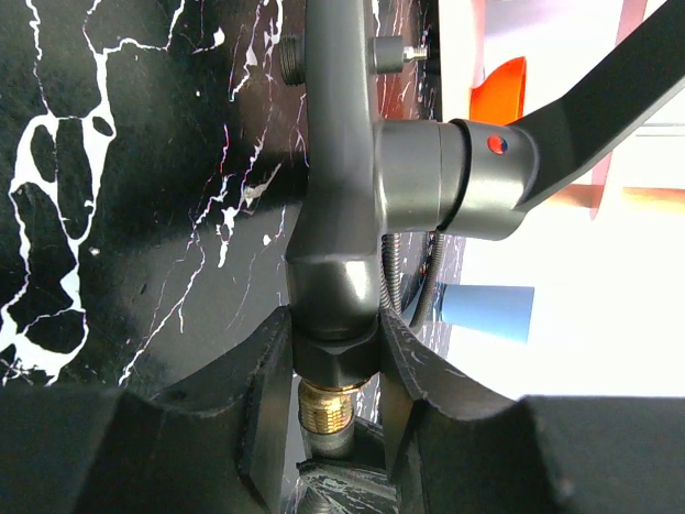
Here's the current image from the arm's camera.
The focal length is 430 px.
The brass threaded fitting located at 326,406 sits 15 centimeters from the camera.
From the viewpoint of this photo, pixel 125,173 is 14 centimeters away.
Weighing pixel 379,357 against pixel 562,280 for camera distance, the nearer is pixel 379,357.
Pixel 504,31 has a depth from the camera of 69 centimeters.
